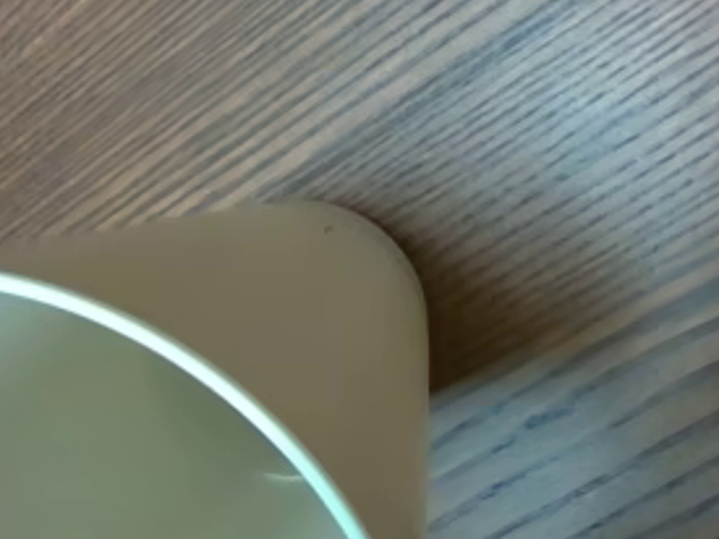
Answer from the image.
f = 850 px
Operator: What's the as-the-crow-flies distance from the surface at (440, 281) to the surface at (448, 472) in cm? Roughly is fine. Just the number.
Robot: 6
Operator: What's the as-the-crow-flies distance from the surface at (715, 187) to the surface at (275, 53) in cm? Roughly is fine. Just the number.
Robot: 13
Operator: What's the as-the-crow-flies distance from the surface at (343, 194) to the surface at (490, 336) in cm? Roughly is fine. Just the number.
Robot: 6
Operator: Say the depth of the surface at (275, 53). (in cm) Roughly is fine. Just the number.
Robot: 25
Operator: How far into the scene is the surface at (343, 194), counting from the camera in cm? Roughly is fine. Just the number.
Robot: 25
Operator: Depth reading at the surface at (448, 472) in cm? Roughly is fine. Just the number.
Robot: 24
Operator: How far away does the surface at (715, 187) sit from the point where this was shot in cm? Roughly is fine. Just the number.
Robot: 21
Operator: Report the depth value at the surface at (440, 281). (in cm) Roughly is fine. Just the number.
Robot: 24
